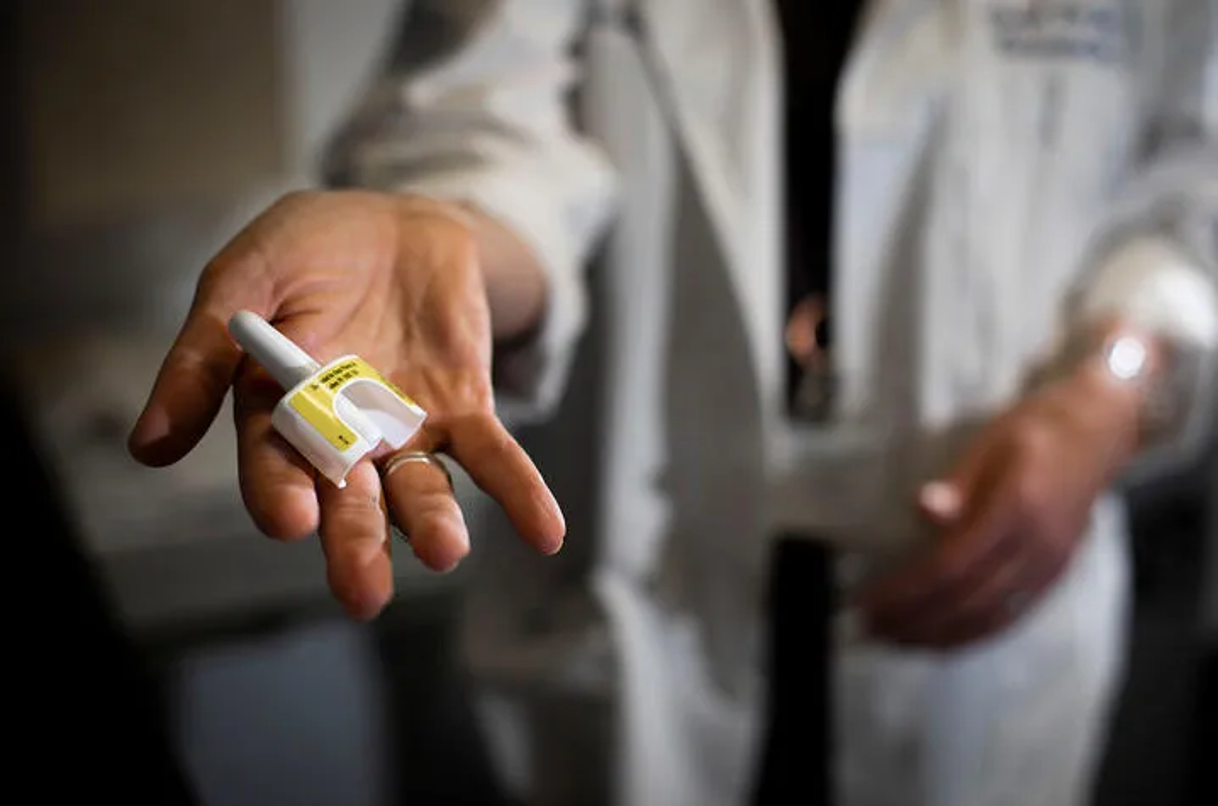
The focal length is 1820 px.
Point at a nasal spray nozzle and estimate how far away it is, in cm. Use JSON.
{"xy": [328, 401], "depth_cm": 48.7}
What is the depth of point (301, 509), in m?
0.482
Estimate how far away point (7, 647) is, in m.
0.685
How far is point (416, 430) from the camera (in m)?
0.498
